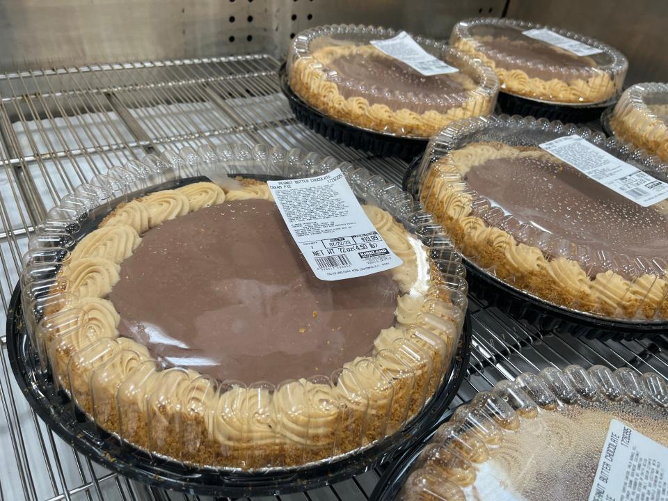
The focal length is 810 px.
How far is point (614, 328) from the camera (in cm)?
68.6
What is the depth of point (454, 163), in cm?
79.5
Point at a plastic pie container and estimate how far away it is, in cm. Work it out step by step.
Location: (193, 353)
Edge pixels: (16, 300), (465, 353)
Span in the image = sqrt((465 - 16)^2 + (353 - 300)^2) = 452 px
Real span ≈ 33.6 cm
Distance = focal length * real span / span in the image = 810 * 33.6 / 452 = 60.2 cm
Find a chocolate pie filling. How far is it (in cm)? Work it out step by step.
Location: (245, 298)
Edge pixels: (122, 275), (389, 325)
Span in the image = sqrt((389 - 122)^2 + (325 - 275)^2) = 272 px
Real span ≈ 20.9 cm
Distance = focal length * real span / span in the image = 810 * 20.9 / 272 = 62.2 cm
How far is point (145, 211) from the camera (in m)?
0.692
